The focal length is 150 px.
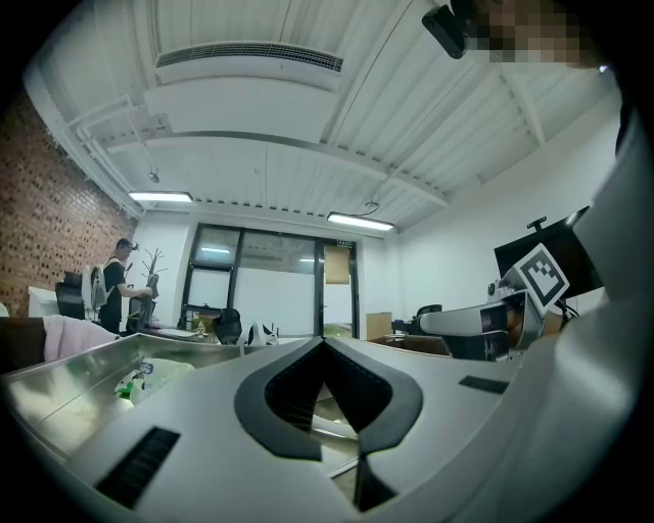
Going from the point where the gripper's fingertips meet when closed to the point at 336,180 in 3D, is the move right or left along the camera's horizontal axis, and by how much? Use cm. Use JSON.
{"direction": "right", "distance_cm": 14.9}

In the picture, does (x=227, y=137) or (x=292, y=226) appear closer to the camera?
(x=227, y=137)

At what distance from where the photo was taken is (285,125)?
1038 mm

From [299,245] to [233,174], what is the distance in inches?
76.36

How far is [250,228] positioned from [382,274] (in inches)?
126.43

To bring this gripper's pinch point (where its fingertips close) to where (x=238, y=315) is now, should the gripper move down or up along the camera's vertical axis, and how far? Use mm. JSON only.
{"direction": "down", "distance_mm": 642}

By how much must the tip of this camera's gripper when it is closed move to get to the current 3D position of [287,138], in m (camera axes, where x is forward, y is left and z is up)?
(1.310, 0.442, 1.427)

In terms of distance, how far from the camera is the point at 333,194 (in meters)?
2.611

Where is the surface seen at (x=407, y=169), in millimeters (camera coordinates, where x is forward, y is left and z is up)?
(1993, -1226, 1417)

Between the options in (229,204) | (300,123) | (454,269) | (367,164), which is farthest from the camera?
(229,204)

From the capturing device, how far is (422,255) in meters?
2.912

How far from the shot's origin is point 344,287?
347.6 cm

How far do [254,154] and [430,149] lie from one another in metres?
2.352

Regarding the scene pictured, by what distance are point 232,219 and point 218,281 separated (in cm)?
129.4

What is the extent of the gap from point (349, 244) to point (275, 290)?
2.084m

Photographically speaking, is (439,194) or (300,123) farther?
(439,194)

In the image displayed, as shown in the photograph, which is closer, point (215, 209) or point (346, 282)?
point (215, 209)

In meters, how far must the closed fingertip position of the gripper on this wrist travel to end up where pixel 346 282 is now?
3.478

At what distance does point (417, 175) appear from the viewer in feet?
6.831

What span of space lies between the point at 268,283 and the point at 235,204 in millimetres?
1716

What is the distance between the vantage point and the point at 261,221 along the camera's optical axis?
9.931ft

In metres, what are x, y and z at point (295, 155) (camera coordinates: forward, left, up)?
(1.782, 0.408, 1.400)

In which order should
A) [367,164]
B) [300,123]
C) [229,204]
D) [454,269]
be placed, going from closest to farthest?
[300,123] < [367,164] < [454,269] < [229,204]

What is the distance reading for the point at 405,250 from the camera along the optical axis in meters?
3.370

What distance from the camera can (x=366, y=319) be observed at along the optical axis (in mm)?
3097

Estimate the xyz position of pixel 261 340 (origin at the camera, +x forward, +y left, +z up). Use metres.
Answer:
(1.516, 0.722, -0.872)

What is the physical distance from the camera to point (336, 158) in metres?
1.653
